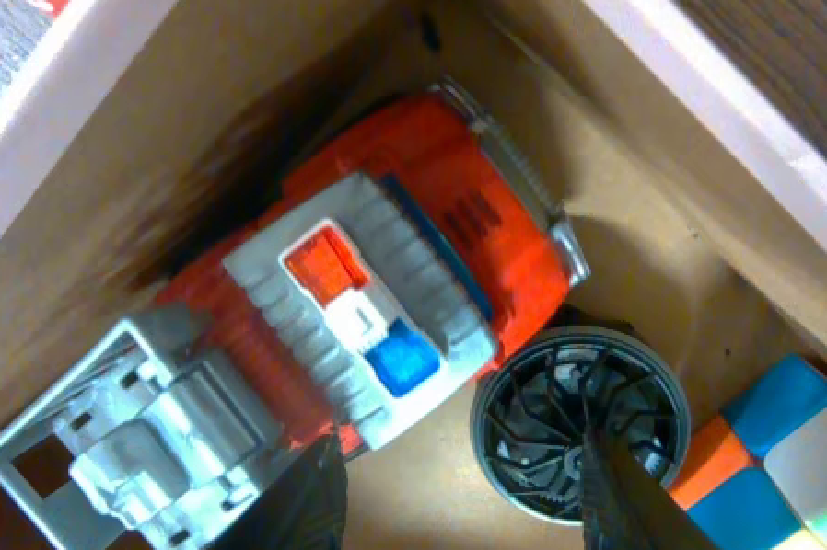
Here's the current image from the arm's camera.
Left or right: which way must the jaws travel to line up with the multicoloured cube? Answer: Right.
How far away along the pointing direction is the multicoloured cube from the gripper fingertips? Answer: 1.4 cm.
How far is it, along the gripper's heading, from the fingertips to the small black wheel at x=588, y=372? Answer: 4.3 cm.
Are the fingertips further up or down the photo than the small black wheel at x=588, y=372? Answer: Down.
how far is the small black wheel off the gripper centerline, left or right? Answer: Right: 3.3 cm.
